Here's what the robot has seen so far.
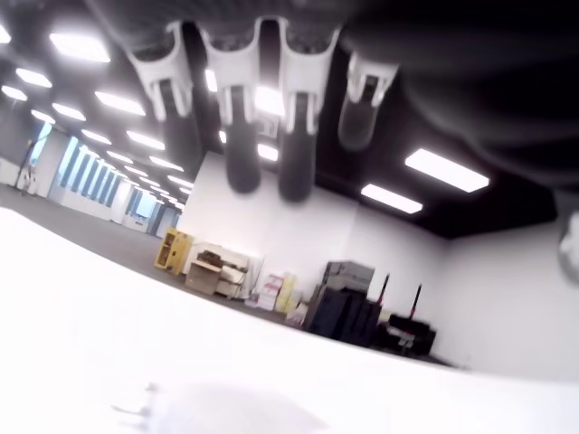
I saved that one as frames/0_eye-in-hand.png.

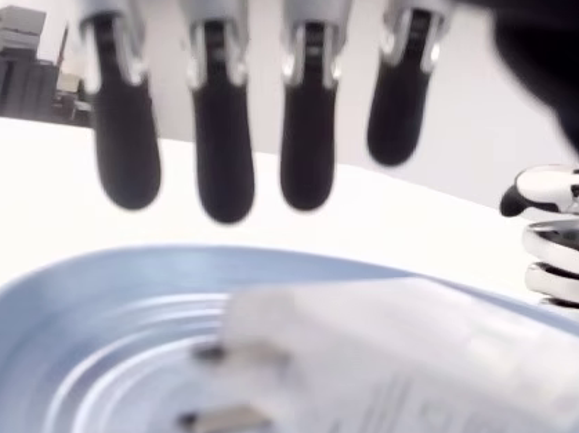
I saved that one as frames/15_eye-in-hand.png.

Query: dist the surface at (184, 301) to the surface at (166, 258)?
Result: 0.01 metres
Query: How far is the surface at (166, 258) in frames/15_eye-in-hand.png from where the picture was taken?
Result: 0.14 metres
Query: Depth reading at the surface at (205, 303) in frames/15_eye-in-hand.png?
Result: 0.14 metres
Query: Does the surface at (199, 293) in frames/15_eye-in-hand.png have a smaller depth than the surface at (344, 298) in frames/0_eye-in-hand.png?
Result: yes
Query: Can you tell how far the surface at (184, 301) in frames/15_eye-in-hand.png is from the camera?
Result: 0.14 metres
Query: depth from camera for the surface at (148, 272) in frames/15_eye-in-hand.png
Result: 0.13 metres
